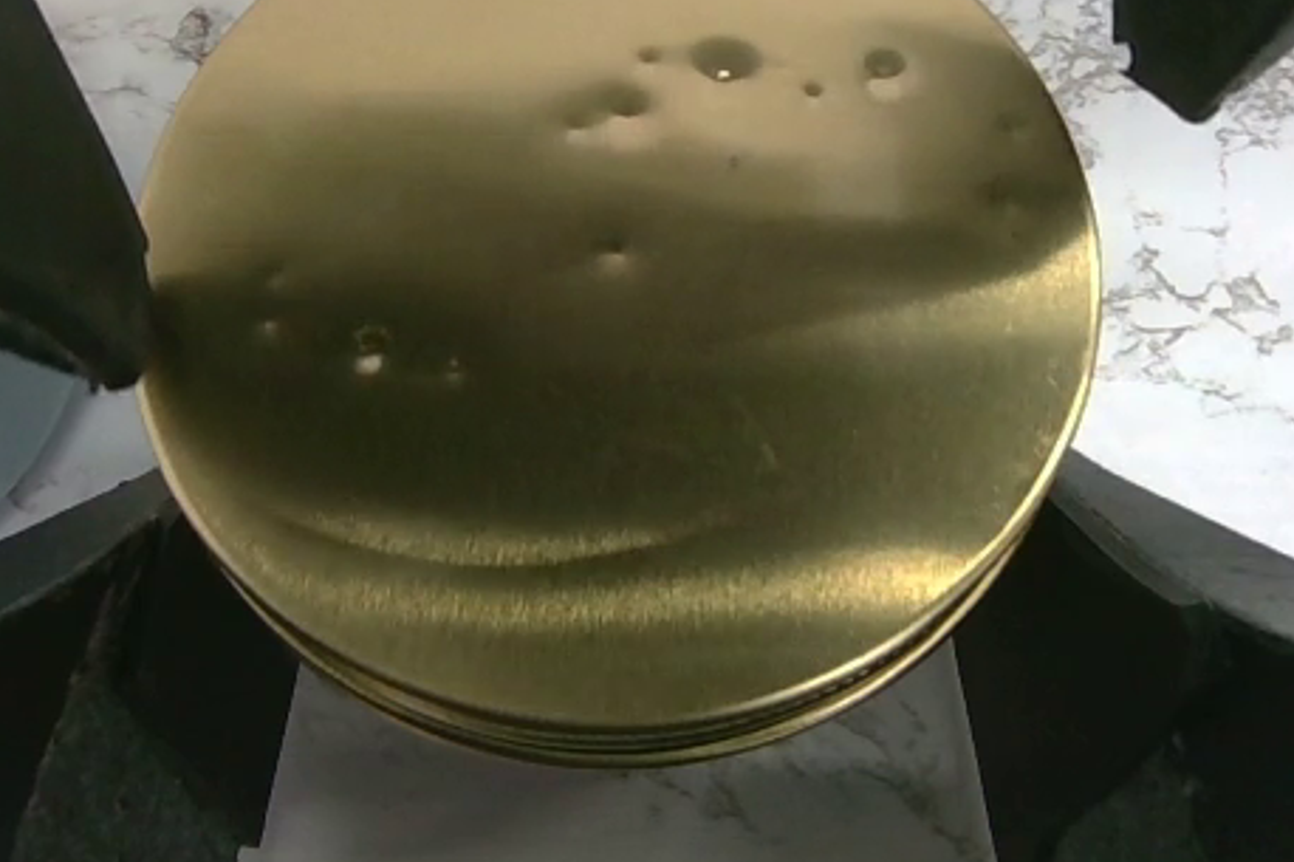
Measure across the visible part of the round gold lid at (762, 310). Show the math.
Physical span ≈ 7.6 cm
Opposite edges: (159, 310), (1097, 310)
Span in pixels = 1097 − 159 = 938 px
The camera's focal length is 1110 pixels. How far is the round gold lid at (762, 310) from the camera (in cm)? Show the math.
Depth = focal length × physical span ÷ span in pixels = 1110 × 7.6 ÷ 938 = 9.0 cm
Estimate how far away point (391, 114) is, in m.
0.097
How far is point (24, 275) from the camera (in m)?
0.068
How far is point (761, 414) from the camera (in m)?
0.085
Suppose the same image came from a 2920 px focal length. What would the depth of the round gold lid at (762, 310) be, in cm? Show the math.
Depth = focal length × physical span ÷ span in pixels = 2920 × 7.6 ÷ 938 = 23.7 cm
